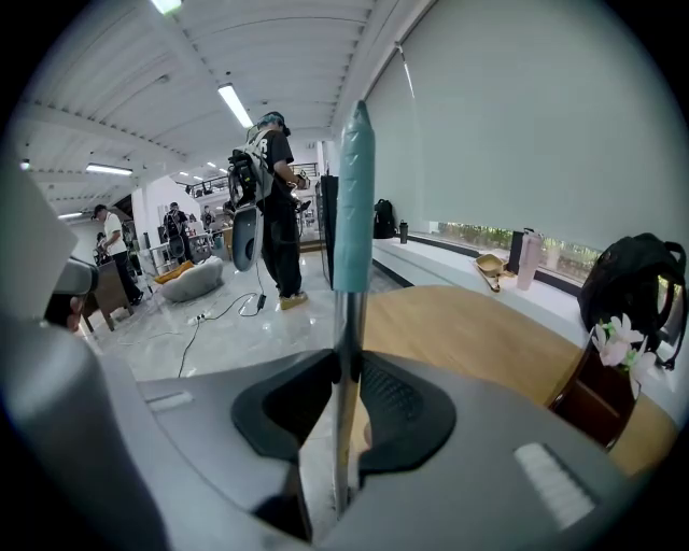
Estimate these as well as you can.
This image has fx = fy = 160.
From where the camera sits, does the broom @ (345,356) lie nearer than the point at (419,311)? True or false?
True.

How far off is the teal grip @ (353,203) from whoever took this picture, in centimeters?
8.5cm.

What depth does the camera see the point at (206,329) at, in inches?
40.0in.

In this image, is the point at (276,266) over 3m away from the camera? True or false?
False.

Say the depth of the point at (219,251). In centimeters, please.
334.3cm.

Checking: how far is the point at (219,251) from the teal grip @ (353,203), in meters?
4.597m.

